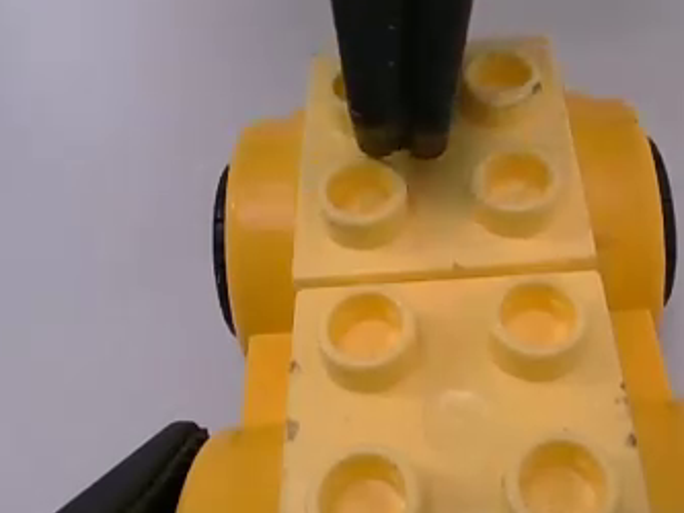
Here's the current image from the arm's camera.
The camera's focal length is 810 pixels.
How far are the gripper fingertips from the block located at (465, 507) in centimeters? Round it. 3
